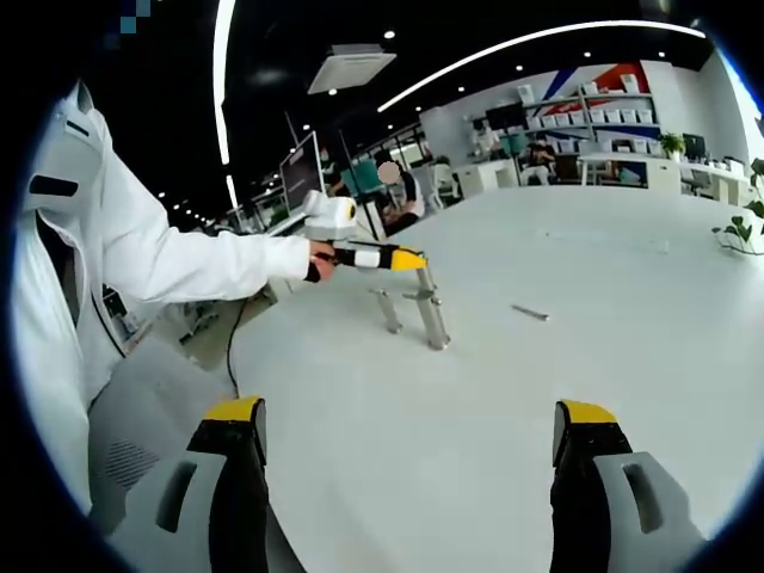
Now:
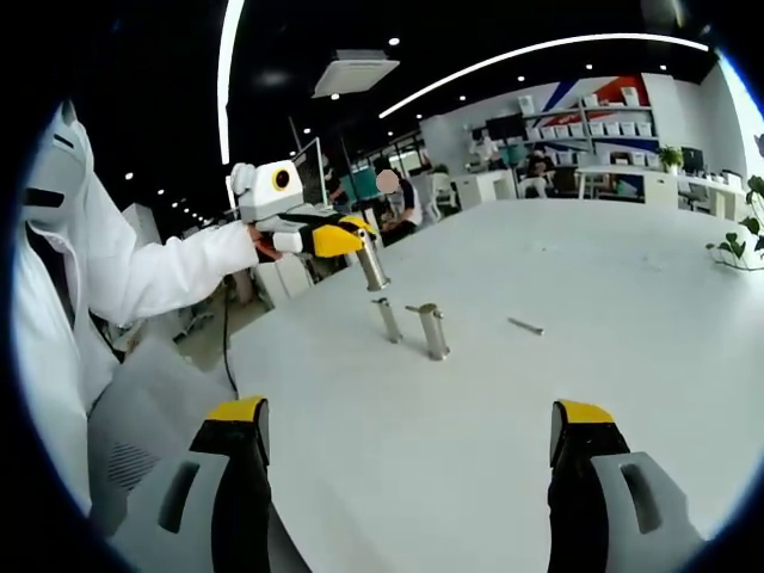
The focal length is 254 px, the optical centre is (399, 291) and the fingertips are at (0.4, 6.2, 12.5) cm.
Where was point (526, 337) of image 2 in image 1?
[530, 324]
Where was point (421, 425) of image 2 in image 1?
[421, 419]
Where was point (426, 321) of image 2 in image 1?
[425, 309]
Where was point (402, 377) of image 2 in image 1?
[403, 369]
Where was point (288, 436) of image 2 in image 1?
[288, 432]
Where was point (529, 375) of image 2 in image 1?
[533, 364]
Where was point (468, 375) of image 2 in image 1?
[470, 365]
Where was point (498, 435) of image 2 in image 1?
[499, 428]
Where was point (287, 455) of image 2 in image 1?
[287, 451]
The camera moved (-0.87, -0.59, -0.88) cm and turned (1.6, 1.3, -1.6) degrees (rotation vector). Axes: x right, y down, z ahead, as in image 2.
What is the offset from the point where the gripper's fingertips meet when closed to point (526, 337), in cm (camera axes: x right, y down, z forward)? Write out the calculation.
Same point in image 1: (530, 324)
Lens distortion: small
With the camera's turn undone = (530, 324) rotated by (-1.6, -1.3, 1.6) degrees = (522, 334)
Disparity in x = 522 − 526 = -4 px, too small to triangulate
Depth by eye ≈ 26.5 cm
Right of the camera ≈ 14.7 cm
Down from the camera ≈ 5.3 cm
From the fingertips = (right, down, depth) − fingertips = (14.7, 5.3, 26.5) − (0.4, 6.2, 12.5) = (14.3, -0.9, 14.0) cm
Between the fingers? no
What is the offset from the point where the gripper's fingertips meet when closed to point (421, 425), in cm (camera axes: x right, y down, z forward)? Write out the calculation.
Same point in image 1: (421, 419)
Lens distortion: small
With the camera's turn undone = (421, 419) rotated by (-1.6, -1.3, 1.6) degrees = (412, 428)
Disparity in x = 412 − 421 = -9 px, too small to triangulate
Depth by eye ≈ 20.6 cm
Right of the camera ≈ 2.1 cm
Down from the camera ≈ 12.1 cm
From the fingertips = (right, down, depth) − fingertips = (2.1, 12.1, 20.6) − (0.4, 6.2, 12.5) = (1.7, 5.9, 8.1) cm
Between the fingers? no
